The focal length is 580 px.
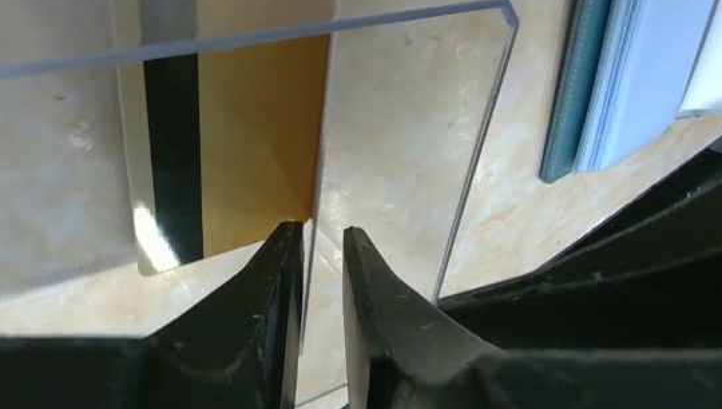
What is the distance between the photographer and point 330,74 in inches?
6.59

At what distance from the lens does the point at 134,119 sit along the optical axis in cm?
13.9

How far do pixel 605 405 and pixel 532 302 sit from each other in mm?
104

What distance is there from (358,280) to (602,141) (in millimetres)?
188

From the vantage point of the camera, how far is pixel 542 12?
0.688 ft

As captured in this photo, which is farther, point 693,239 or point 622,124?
point 622,124

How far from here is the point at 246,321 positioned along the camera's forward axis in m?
0.086

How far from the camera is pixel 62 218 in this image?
144 mm

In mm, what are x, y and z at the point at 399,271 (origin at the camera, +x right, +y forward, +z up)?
(16, 251, -28)

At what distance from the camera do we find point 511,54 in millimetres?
212

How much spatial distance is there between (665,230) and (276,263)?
0.076 metres

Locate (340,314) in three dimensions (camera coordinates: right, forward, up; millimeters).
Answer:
(-9, 243, -45)

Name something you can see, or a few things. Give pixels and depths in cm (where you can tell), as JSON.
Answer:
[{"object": "gold card", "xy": [261, 131], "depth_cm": 16.1}, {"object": "clear box", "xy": [400, 119]}]

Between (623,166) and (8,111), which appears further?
(623,166)

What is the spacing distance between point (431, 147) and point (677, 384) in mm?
184

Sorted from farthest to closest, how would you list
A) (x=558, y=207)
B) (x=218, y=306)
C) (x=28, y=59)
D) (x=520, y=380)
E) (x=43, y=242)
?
(x=558, y=207)
(x=43, y=242)
(x=28, y=59)
(x=218, y=306)
(x=520, y=380)

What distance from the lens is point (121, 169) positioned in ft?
0.477

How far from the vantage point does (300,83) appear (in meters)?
0.160
